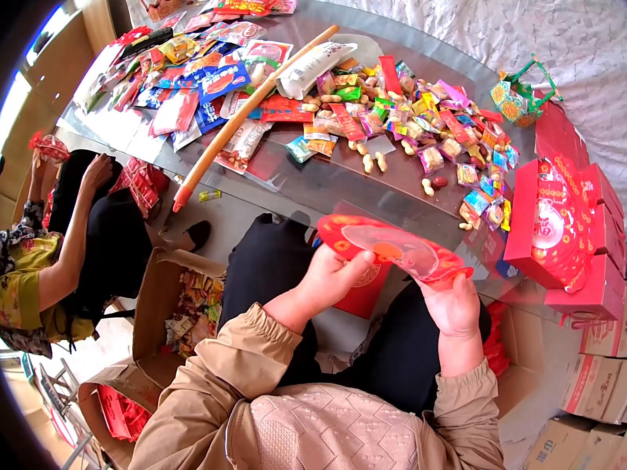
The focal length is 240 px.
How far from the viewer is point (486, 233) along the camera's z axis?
912mm

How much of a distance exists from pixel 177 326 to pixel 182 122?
0.672 m

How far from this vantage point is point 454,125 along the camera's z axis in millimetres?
435

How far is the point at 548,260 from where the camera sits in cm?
33.8

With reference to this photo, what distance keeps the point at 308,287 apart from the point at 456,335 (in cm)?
22.8

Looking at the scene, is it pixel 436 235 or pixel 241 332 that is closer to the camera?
pixel 241 332

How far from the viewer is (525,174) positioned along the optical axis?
16.14 inches

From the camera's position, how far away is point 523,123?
0.483 meters

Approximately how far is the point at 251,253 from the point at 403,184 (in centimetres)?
30.8

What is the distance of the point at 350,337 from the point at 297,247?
0.567m

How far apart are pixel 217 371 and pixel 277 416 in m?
0.105

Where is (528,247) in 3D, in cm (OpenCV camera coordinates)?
(42.6, 2.4, 34.2)

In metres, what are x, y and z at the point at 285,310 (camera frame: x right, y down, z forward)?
(-0.040, 0.105, 0.324)

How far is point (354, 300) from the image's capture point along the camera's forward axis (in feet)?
1.945

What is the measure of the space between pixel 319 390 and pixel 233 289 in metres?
0.210

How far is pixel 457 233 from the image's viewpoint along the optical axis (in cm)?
89.9

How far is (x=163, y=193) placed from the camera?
832mm

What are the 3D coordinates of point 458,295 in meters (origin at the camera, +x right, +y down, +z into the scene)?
(0.171, 0.072, 0.243)

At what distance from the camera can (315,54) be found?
16.43 inches
